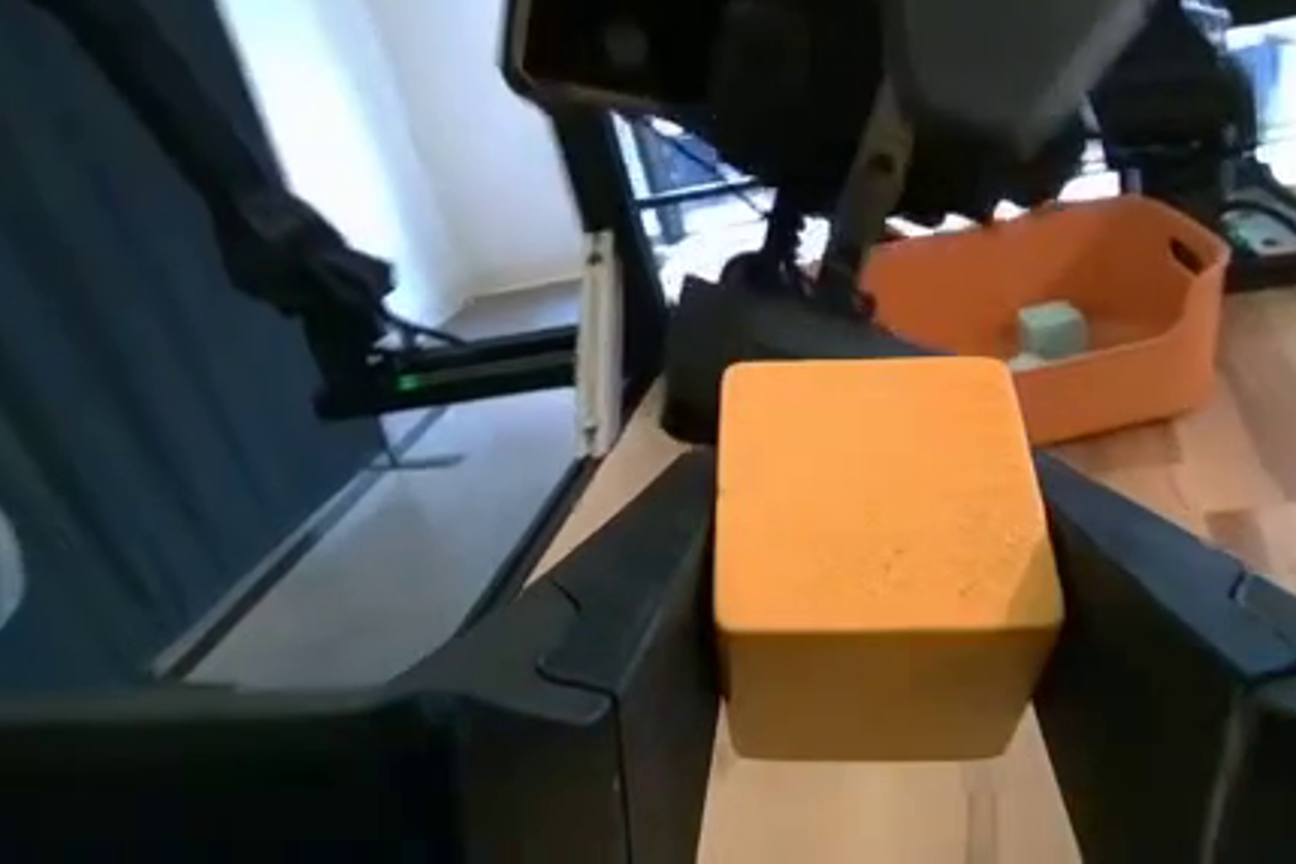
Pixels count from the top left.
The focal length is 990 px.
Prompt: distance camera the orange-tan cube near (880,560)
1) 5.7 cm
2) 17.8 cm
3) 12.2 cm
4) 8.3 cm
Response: 4

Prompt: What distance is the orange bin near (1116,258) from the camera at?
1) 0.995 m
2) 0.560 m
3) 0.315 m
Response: 2

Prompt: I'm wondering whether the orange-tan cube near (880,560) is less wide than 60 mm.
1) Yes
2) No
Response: 1

